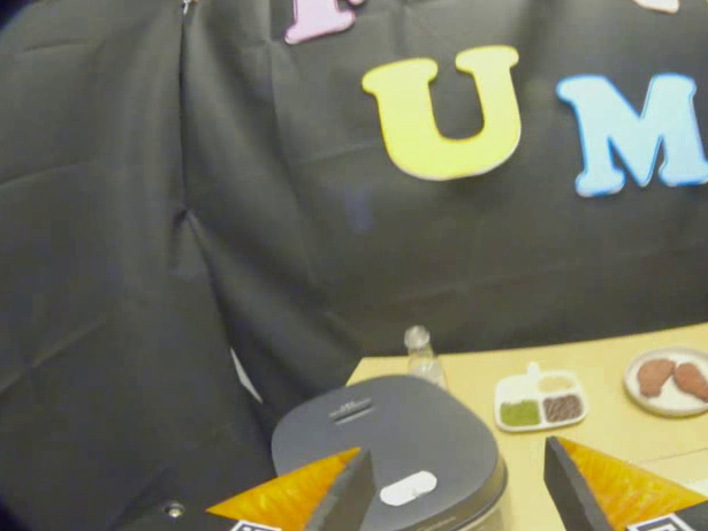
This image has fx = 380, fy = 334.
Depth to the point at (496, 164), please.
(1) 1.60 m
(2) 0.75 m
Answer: (2) 0.75 m
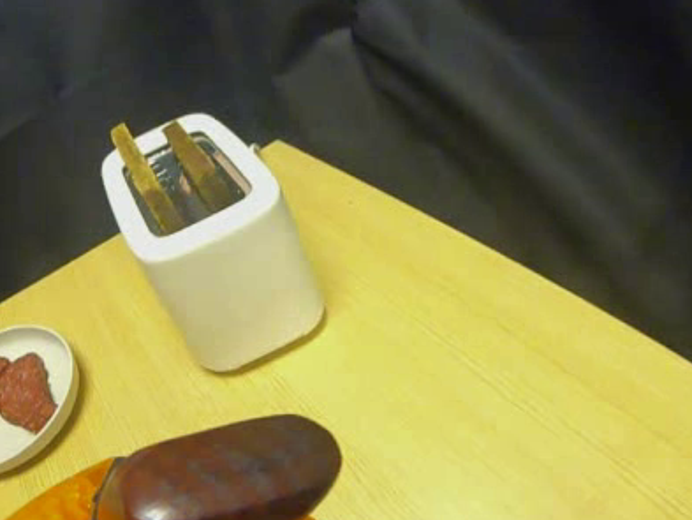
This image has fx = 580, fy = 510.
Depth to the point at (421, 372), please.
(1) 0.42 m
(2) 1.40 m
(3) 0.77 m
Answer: (1) 0.42 m
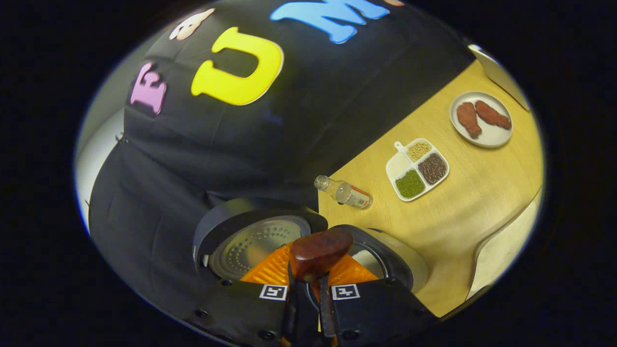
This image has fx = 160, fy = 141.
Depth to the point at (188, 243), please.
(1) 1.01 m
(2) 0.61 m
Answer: (2) 0.61 m
